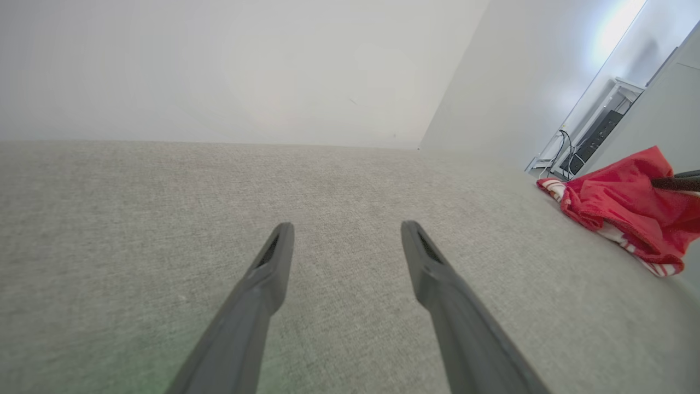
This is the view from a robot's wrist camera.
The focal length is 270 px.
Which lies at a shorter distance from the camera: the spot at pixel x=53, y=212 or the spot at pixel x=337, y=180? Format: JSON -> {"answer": "spot at pixel x=53, y=212"}
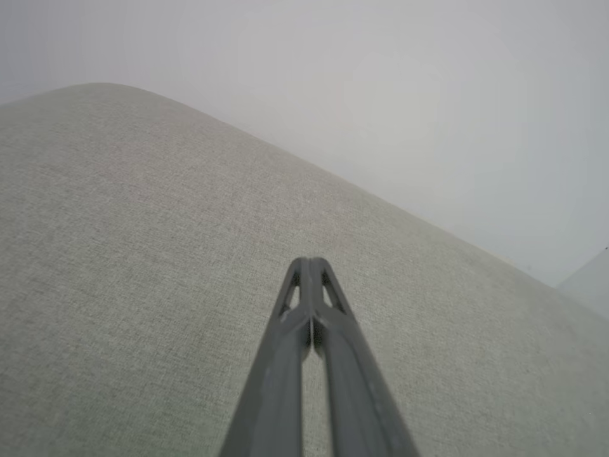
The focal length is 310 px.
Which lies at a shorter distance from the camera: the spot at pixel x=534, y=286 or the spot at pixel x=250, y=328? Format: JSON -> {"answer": "spot at pixel x=250, y=328"}
